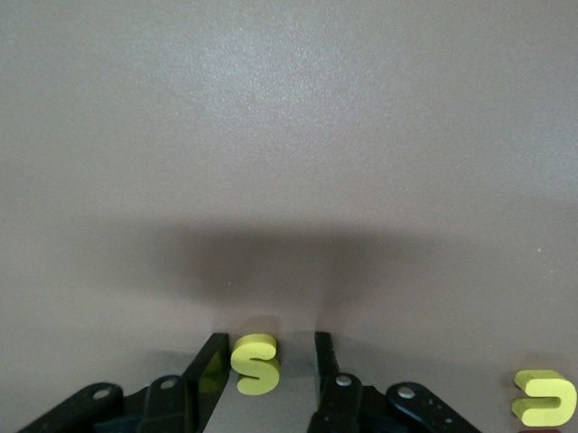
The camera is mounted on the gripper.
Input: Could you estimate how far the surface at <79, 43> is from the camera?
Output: 5.2 in
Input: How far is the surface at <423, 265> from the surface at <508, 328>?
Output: 2.0 in
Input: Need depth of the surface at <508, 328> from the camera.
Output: 6.1 in
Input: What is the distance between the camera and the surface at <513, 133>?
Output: 5.6 in
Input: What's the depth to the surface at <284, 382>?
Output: 6.1 in
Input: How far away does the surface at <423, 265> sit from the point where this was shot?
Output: 5.9 in
